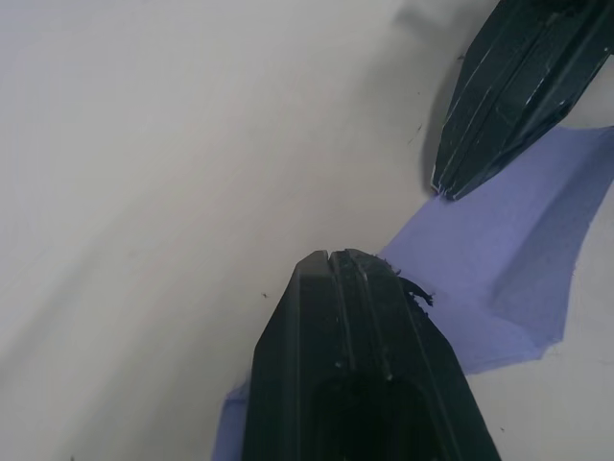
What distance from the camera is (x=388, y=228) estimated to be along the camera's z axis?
10.7cm

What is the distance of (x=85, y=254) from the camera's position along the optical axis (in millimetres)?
113

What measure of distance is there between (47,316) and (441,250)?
10.9cm

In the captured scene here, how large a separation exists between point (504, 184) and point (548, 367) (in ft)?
0.163

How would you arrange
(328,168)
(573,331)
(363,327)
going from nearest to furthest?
1. (363,327)
2. (573,331)
3. (328,168)

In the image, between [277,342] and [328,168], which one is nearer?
[277,342]

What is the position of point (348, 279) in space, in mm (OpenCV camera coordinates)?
(8, 9, 71)

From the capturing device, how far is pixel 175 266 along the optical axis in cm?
10.8

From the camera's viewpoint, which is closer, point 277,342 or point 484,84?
point 277,342

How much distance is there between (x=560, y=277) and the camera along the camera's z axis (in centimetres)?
9.2

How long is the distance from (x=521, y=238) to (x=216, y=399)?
8.6 cm

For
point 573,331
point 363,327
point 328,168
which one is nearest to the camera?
point 363,327

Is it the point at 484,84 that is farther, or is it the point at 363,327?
the point at 484,84

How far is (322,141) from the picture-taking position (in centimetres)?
12.5

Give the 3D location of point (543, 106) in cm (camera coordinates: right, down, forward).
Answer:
(6.0, -3.1, 9.4)

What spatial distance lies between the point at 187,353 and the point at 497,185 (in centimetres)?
9.6

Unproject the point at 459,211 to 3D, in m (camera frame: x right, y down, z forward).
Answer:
(0.042, -0.005, 0.105)

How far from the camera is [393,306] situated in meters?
0.066

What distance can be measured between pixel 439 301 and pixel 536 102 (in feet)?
0.183

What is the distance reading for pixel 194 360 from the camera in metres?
0.092

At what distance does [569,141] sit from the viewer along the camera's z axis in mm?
111

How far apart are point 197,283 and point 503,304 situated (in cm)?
7.8

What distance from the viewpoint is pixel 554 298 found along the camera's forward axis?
0.292 ft
